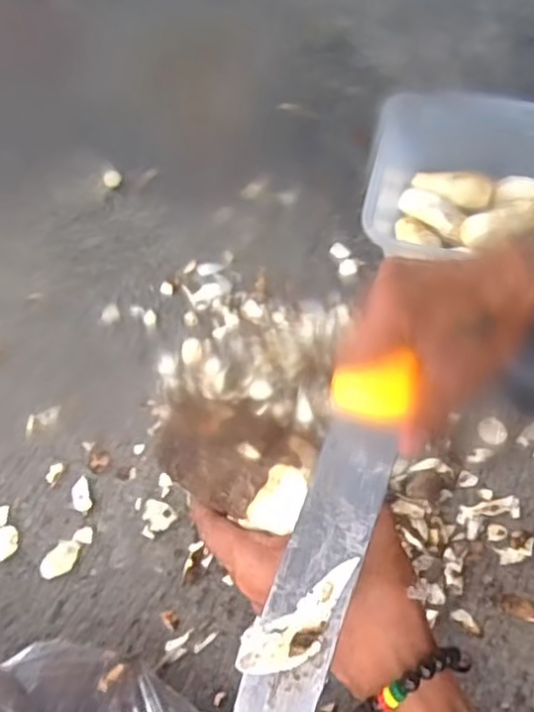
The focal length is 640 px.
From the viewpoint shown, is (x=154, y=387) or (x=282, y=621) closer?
(x=282, y=621)

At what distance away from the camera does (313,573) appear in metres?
0.285

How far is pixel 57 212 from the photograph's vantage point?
2.931 ft

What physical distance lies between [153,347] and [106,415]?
0.107 metres

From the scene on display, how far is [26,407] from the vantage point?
0.914 metres

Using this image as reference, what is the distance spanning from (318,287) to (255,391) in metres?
0.187

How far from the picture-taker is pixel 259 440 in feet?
1.136

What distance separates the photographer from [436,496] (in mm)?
752

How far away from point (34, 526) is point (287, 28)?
140.7cm

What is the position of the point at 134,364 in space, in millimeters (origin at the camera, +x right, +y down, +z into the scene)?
(-171, 1, 923)

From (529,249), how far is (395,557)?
0.608 ft

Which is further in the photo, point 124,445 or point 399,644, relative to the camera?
point 124,445

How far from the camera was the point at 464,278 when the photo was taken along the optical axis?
34.7 centimetres

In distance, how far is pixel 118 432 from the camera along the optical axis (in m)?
0.873

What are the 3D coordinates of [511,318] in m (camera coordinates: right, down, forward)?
(0.134, -0.022, 0.325)

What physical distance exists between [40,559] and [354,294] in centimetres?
50.7

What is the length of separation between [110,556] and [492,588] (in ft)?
1.444

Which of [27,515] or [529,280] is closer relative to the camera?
[529,280]

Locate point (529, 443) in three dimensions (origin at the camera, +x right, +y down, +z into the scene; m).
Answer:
(0.325, 0.102, 0.751)

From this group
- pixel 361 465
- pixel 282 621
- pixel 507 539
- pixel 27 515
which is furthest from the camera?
pixel 27 515

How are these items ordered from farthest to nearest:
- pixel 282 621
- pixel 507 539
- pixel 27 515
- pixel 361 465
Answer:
pixel 27 515
pixel 507 539
pixel 361 465
pixel 282 621

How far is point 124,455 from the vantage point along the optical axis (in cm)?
85.6

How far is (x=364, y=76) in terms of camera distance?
1.104m
